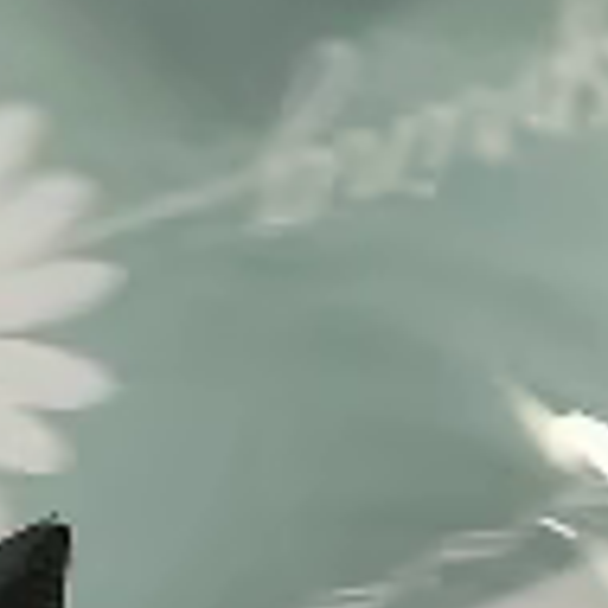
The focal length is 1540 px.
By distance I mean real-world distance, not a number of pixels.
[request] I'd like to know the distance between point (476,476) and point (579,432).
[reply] 2.9cm
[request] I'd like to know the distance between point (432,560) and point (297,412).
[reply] 5.6cm
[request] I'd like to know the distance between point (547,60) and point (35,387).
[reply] 13.7cm
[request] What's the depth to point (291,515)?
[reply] 36.2cm
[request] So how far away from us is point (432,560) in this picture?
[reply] 37.9cm
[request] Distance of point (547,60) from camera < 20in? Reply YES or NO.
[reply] YES
